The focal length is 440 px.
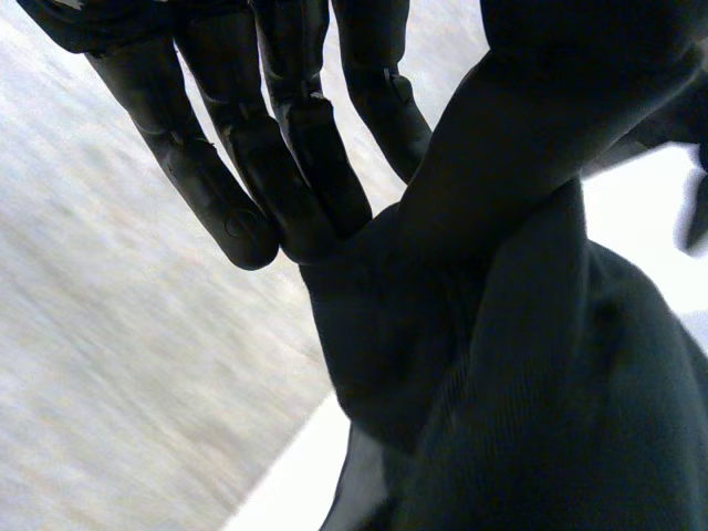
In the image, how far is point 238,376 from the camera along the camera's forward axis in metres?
0.577

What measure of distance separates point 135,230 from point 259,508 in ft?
1.220

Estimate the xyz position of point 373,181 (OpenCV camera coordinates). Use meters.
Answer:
(0.030, -0.142, 0.706)

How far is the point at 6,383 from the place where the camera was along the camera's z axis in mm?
442

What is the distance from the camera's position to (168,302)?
1.800ft

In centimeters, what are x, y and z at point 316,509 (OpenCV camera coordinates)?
(-3.8, 24.3, 43.6)

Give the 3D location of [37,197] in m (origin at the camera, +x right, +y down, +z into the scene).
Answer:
(-0.362, -0.082, 0.490)

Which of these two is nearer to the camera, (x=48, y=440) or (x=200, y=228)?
(x=48, y=440)

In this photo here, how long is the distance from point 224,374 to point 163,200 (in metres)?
0.244

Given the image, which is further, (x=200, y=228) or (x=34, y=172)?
(x=200, y=228)

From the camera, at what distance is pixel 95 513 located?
1.493 feet

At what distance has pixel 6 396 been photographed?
439 mm

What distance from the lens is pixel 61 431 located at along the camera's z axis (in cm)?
45.7

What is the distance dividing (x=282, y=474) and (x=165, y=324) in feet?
0.780

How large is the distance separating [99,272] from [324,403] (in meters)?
0.348

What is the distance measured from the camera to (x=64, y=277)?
0.489 metres

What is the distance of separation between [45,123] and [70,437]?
36.3 cm

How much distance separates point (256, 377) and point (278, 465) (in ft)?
0.387

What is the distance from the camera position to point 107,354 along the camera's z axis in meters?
0.498

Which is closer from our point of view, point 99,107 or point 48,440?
point 48,440

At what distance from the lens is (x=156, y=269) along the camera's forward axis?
55.0 cm
